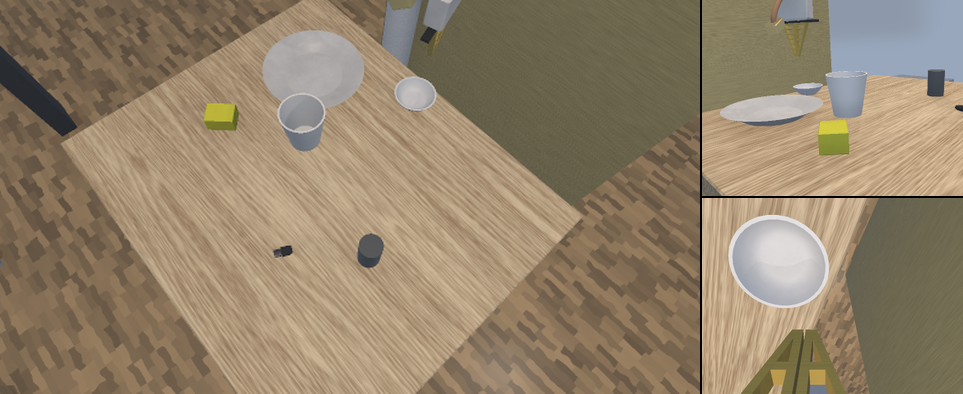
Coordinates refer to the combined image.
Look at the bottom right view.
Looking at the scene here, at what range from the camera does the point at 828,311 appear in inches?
53.42

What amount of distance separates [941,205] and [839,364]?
4.760 feet

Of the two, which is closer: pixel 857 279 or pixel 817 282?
pixel 817 282

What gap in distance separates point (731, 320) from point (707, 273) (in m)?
0.056

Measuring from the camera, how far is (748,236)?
0.490ft

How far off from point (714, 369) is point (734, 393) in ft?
0.179

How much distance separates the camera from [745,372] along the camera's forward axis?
253 millimetres

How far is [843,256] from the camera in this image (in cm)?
17.6

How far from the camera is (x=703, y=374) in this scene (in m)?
0.253

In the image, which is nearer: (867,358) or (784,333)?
(784,333)

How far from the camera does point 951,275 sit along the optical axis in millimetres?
376

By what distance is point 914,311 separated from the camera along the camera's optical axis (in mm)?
454

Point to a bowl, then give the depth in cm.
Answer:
(778, 261), 17.1 cm

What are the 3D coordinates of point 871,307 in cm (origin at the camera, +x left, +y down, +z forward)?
(-14.1, 4.2, 68.8)

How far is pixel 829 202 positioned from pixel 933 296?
0.343 m

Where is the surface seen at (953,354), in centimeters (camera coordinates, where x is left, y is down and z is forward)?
(-20.3, 9.9, 32.2)

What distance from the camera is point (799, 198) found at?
149 millimetres

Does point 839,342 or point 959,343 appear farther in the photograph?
point 839,342
